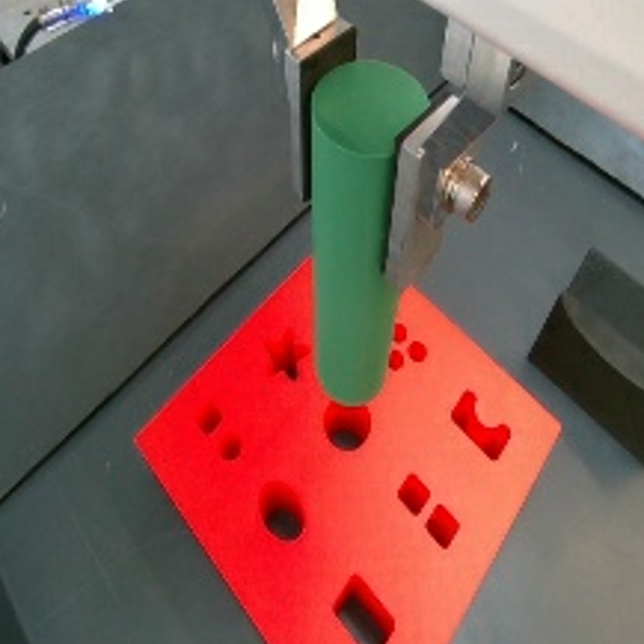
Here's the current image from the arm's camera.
- The green peg at (357, 224) — depth?
A: 13 cm
B: 8 cm
- A
- What's the distance to the surface at (289, 553) from the camera position?
A: 7 cm
B: 19 cm
C: 12 cm
D: 31 cm
- D
- Guess how far the surface at (43, 63) is from the lens.
A: 18 cm
B: 9 cm
C: 37 cm
- C
- I need to know which is nearer the camera, the surface at (69, 553) or the surface at (164, 316).
A: the surface at (164, 316)
B: the surface at (69, 553)
- B
- What is the depth value of the surface at (93, 402)?
A: 60 cm
B: 18 cm
C: 27 cm
D: 40 cm
- D
- Which is nearest the camera out of the surface at (345, 517) and the surface at (313, 22)?
A: the surface at (313, 22)
B: the surface at (345, 517)
- A
